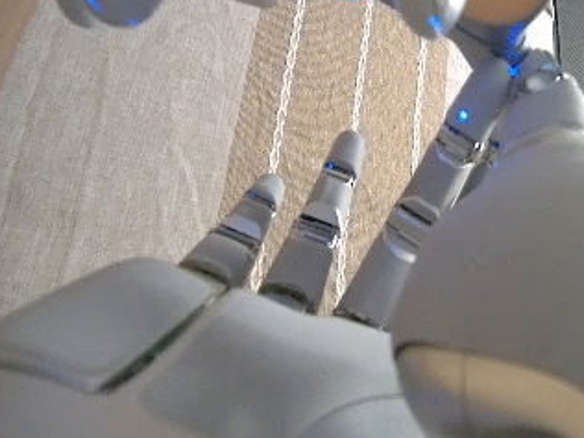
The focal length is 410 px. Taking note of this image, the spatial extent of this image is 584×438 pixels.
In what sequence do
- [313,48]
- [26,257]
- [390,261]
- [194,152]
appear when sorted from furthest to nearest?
[313,48] → [194,152] → [26,257] → [390,261]

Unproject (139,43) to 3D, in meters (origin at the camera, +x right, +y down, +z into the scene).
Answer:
(-0.173, -0.198, 0.577)

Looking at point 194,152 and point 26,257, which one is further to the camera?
point 194,152

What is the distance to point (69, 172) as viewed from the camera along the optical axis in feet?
1.716

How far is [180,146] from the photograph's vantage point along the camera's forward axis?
1.820 ft

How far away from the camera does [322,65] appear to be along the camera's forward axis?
0.630 metres

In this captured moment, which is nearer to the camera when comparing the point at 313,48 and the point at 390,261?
the point at 390,261

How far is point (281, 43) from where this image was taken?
2.047 feet

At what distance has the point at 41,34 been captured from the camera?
55.5cm

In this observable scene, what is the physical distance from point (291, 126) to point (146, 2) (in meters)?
0.482

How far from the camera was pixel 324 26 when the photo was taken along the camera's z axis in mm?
648

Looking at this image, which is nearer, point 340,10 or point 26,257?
point 26,257

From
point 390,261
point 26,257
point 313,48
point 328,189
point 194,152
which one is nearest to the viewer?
point 390,261

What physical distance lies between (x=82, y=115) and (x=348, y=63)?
346mm

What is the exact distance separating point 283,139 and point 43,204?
26.0 centimetres

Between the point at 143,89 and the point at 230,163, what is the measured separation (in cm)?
12.4

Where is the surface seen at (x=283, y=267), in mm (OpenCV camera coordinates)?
(-1, 13, 128)

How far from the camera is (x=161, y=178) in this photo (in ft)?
1.772

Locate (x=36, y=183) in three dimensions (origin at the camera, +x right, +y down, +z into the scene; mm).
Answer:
(-246, -33, 515)

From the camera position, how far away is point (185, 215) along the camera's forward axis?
0.536m

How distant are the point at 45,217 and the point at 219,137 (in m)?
0.189

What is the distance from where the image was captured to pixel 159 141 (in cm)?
55.1

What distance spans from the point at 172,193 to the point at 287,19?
293 mm
